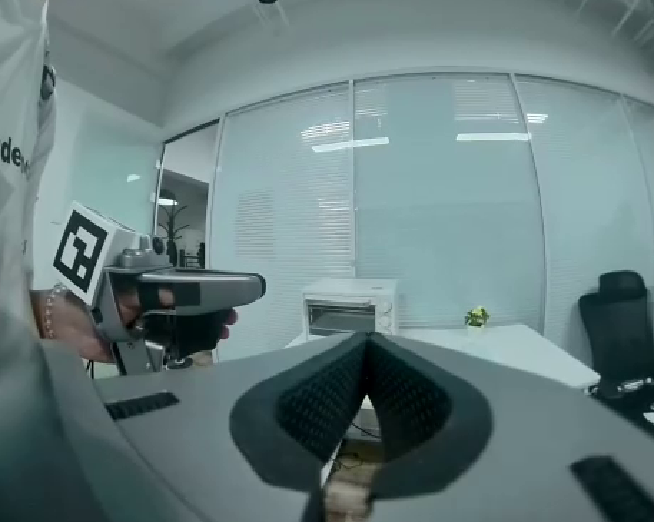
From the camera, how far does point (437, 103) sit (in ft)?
3.16

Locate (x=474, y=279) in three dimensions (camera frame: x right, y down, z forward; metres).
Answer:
(0.763, 0.117, 0.974)

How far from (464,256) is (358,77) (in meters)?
1.30

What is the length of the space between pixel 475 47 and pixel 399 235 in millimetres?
1434

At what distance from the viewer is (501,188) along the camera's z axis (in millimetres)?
881

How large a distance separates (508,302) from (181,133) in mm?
2873

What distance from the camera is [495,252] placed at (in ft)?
3.02

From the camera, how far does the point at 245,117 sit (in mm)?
1428

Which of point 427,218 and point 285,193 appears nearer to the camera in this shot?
point 427,218

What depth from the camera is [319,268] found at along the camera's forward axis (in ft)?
4.13

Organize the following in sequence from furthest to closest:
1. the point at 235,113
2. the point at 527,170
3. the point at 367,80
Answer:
the point at 235,113 > the point at 367,80 > the point at 527,170

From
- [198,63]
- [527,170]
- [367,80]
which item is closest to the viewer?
[527,170]

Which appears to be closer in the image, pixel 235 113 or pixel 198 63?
pixel 235 113

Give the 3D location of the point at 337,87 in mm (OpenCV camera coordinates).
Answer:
(26, -1143, 1174)

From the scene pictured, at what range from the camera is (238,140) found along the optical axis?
57.03 inches

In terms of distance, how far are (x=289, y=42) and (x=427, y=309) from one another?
2.25 m

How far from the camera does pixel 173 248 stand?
2.03m

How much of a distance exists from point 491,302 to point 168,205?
2819 mm

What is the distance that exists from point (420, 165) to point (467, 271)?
63.5cm

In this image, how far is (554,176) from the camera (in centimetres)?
74.8

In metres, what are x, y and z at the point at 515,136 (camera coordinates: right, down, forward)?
(1.061, -0.697, 0.815)

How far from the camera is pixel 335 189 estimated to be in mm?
1205

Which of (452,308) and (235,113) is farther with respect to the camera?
(235,113)
